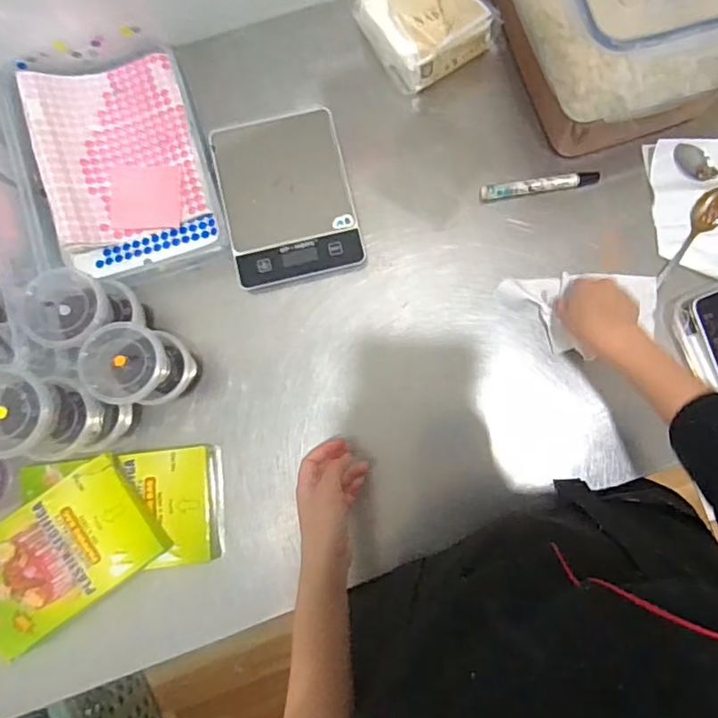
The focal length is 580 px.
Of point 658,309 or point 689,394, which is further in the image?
point 658,309

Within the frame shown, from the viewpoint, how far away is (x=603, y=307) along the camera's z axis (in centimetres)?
53.0

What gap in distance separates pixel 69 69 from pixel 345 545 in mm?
632

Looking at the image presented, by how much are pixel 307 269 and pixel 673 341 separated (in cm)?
43.5

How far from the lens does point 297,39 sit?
0.71 metres

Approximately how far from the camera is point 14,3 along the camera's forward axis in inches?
27.34

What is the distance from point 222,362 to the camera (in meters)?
0.71

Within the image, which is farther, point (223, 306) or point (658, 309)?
point (223, 306)

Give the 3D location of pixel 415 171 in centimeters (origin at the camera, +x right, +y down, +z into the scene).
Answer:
(7.4, -22.8, 68.9)

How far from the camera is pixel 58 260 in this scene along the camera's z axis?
0.70 meters

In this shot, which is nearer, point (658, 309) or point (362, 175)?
point (658, 309)

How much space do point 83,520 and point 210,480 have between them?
0.12 meters

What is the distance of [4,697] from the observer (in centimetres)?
66.2

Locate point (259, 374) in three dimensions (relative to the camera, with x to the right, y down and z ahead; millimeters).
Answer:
(-107, 15, 702)

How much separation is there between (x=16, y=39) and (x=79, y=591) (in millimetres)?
598

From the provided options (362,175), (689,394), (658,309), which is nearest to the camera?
(689,394)

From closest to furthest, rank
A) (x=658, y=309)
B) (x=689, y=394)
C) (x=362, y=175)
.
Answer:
(x=689, y=394) → (x=658, y=309) → (x=362, y=175)

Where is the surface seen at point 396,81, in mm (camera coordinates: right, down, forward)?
(53, -343, 701)

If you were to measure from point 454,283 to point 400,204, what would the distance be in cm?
11.5

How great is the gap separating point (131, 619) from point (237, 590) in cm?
10.9

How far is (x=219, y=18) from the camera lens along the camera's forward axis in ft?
2.47

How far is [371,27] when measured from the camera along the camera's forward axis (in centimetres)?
67.0

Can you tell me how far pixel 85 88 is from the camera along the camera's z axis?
0.74m
